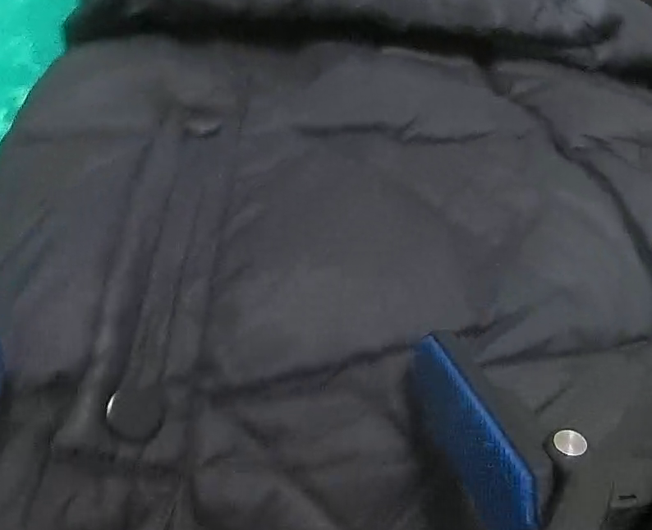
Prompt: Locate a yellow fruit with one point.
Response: I can't see the yellow fruit here.

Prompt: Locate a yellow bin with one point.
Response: I can't answer that: there isn't a yellow bin in the photo.

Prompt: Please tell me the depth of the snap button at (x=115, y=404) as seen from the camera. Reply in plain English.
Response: About 0.110 metres from the camera.

